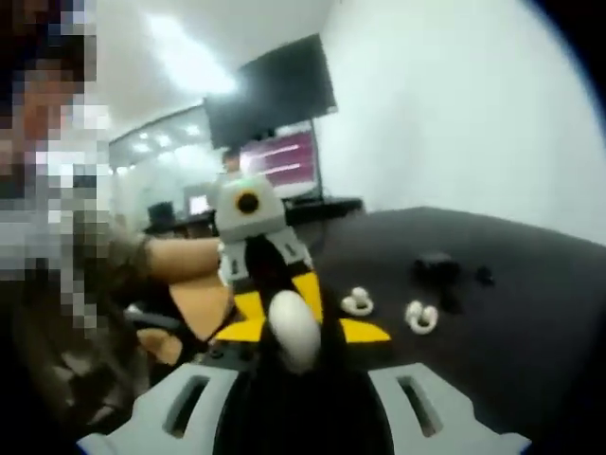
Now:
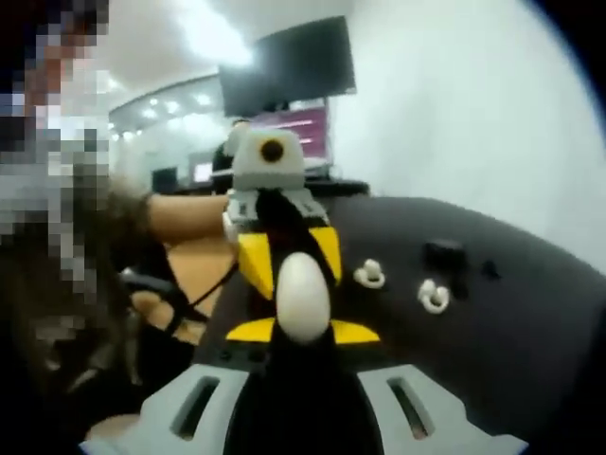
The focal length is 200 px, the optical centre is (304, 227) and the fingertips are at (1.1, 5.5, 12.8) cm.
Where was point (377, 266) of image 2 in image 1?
[364, 293]
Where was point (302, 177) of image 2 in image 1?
[283, 219]
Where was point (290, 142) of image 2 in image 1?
[264, 192]
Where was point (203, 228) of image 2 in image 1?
[201, 270]
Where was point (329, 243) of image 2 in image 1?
[311, 288]
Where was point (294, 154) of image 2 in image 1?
[270, 202]
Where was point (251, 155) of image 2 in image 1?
[229, 211]
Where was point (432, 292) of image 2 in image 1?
[419, 313]
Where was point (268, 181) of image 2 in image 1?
[250, 230]
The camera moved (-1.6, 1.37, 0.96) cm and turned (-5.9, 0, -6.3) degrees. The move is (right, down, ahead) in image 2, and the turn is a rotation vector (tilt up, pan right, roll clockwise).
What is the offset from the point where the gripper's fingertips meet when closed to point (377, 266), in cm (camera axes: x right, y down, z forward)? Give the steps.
In image 1: (364, 293)
Lens distortion: small
Without the rotation = (364, 293) rotated by (5.9, 0, 6.3) degrees = (356, 277)
Disparity in x = 356 - 377 = -21 px
Pixels from centre = 356 - 304 = 52 px
Depth = (focal length · move right - pixels from centre · move ahead) / disparity = (200 · (-1.6) - 52 · 0.96) / (-21) = (-320 - 49.92) / (-21) = -369.92 / (-21) = 17.6 cm
Right of the camera ≈ 6.8 cm
Down from the camera ≈ 3.6 cm
From the fingertips = (right, down, depth) - fingertips = (6.8, 3.6, 17.6) - (1.1, 5.5, 12.8) = (5.7, -1.9, 4.8) cm
Would closing now pinch that exact spot? no
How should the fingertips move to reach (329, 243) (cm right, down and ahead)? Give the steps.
In image 1: (311, 288)
Lens distortion: small
Without the rotation = (311, 288) rotated by (5.9, 0, 6.3) degrees = (305, 267)
Disparity in x = 305 - 329 = -24 px
Pixels from centre = 305 - 304 = 1 px
Depth = (focal length · move right - pixels from centre · move ahead) / disparity = (200 · (-1.6) - 1 · 0.96) / (-24) = (-320 - 0.96) / (-24) = -320.96 / (-24) = 13.4 cm
Right of the camera = (x - centre x) · depth / focal length = (329 - 304) · 13.4 / 200 = 1.7 cm
Down from the camera = (y - centre y) · depth / focal length = (243 - 227) · 13.4 / 200 = 1.1 cm
From the fingertips = (right, down, depth) - fingertips = (1.7, 1.1, 13.4) - (1.1, 5.5, 12.8) = (0.6, -4.4, 0.6) cm
Would closing now pinch that exact spot? no
